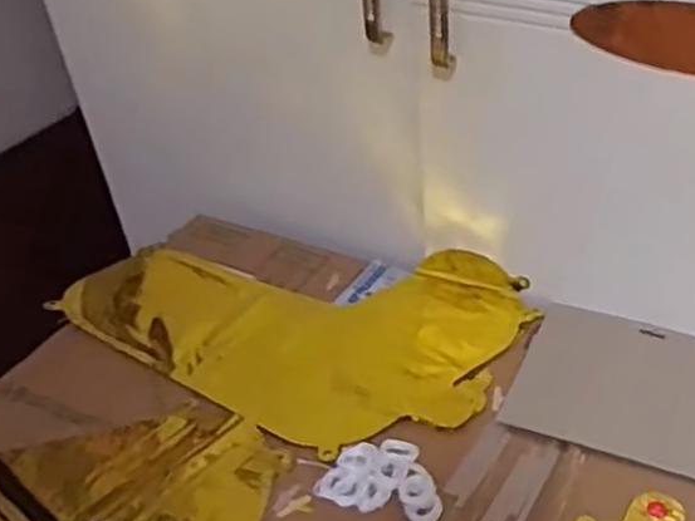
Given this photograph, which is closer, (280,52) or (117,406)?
(117,406)

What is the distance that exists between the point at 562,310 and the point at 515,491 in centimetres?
21.8

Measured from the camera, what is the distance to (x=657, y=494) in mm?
594

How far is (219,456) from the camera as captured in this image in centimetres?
66.7

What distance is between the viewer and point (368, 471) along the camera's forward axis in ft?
2.066

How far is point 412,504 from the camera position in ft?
2.010

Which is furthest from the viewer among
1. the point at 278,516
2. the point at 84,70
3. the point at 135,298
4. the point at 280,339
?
the point at 84,70

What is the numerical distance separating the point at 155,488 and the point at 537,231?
15.61 inches

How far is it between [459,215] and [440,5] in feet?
0.683

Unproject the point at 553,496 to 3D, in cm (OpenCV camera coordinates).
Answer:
(15.5, 17.9, 60.5)

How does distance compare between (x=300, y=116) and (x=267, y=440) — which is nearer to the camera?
(x=267, y=440)

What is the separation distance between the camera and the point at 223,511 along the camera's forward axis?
0.631 metres

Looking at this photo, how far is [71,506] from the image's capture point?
65.1cm

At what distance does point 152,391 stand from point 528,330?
0.340 meters

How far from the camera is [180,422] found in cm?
71.0

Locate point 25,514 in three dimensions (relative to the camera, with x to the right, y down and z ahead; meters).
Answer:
(-0.238, 0.193, 0.658)

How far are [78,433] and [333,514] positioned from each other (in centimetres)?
24.2

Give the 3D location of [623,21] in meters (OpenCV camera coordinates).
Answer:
(0.203, -0.175, 0.606)

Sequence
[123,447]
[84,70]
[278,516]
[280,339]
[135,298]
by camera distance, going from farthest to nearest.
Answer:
[84,70], [135,298], [280,339], [123,447], [278,516]

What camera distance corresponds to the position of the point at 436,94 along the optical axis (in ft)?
2.355

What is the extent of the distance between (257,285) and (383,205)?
19.0cm

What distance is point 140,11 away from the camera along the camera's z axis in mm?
1037

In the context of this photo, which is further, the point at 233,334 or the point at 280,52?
the point at 280,52
